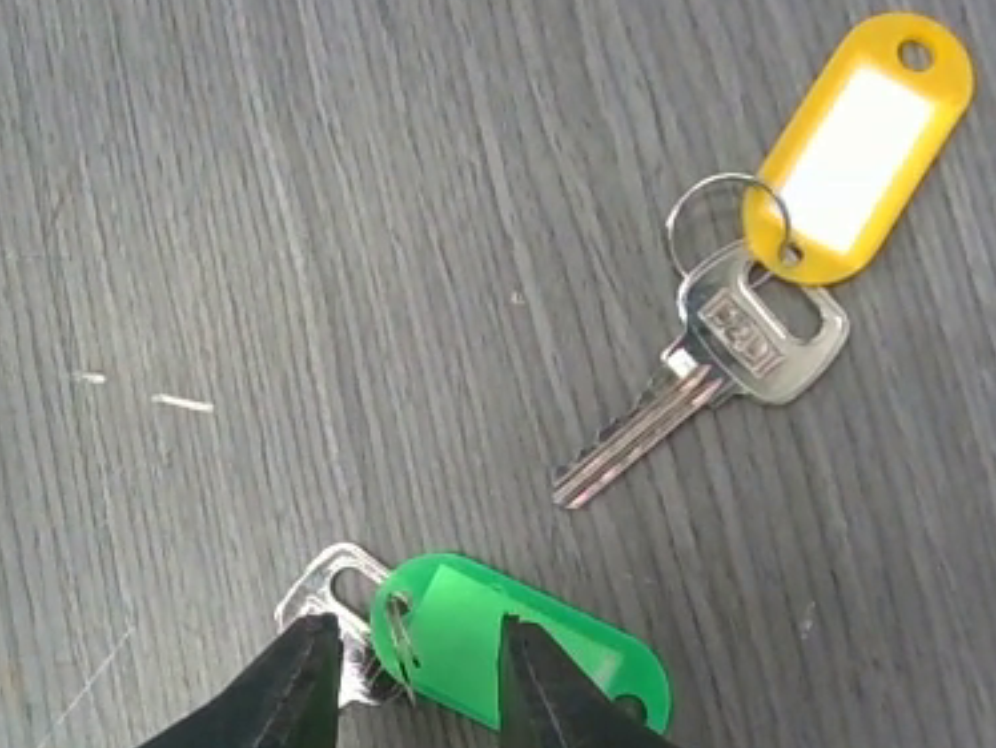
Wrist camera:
To fix the centring error on the yellow tag at (885, 105), should the camera be rotated left or right?
A) left
B) right
B
If someone behind the camera can't find the yellow tag at (885, 105), should I say check to the left or right of the green key at (440, 605)?
A) left
B) right
B
